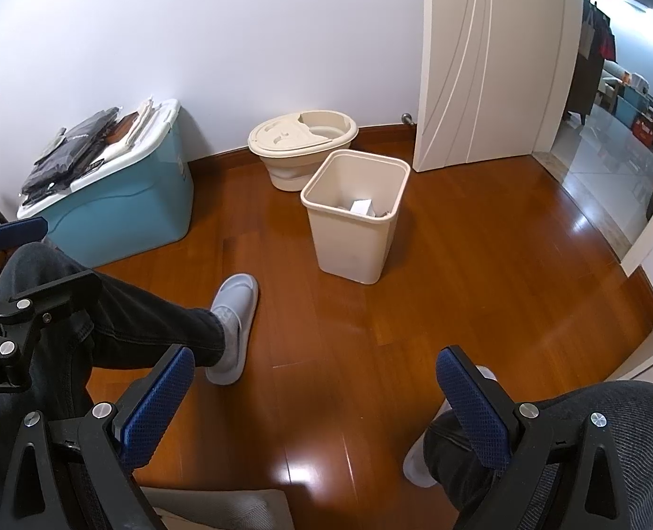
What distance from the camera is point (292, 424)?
59.2 centimetres

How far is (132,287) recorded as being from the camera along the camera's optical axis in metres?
0.442

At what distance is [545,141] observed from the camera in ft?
3.847

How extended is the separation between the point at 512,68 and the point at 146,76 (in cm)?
150.6

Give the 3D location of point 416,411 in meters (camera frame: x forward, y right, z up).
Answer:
(0.594, 0.213, -0.339)

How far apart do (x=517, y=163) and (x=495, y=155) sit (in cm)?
15.7

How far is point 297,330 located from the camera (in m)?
0.739

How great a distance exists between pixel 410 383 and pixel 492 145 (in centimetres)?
113.4

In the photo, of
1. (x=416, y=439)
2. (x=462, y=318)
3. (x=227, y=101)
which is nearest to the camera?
(x=416, y=439)

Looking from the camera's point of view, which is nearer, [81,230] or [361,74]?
[81,230]

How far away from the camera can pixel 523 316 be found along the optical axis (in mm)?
716

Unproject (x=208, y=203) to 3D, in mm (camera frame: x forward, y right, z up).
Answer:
(1074, -463, 245)

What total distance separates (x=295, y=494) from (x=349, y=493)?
0.117 metres

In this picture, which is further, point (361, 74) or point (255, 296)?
point (361, 74)

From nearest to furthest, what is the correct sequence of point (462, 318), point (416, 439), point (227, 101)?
1. point (416, 439)
2. point (462, 318)
3. point (227, 101)

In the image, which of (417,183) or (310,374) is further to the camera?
(417,183)

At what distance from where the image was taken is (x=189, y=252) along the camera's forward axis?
92.2cm

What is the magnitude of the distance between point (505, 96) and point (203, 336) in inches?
56.15

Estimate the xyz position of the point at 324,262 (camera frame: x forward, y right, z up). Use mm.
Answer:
(817, -6, 6)

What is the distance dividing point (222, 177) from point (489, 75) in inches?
47.95

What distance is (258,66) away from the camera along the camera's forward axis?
931 millimetres

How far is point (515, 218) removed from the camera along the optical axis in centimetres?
95.9

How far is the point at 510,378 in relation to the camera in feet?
2.003
